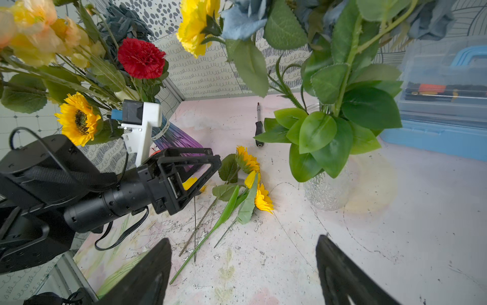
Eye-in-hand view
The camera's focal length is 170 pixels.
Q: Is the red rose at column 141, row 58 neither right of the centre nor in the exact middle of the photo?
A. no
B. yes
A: B
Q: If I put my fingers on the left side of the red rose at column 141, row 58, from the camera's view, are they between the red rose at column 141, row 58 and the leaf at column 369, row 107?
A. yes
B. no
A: B
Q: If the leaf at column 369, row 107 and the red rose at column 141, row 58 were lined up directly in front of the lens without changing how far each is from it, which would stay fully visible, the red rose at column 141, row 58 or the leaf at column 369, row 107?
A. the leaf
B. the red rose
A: A
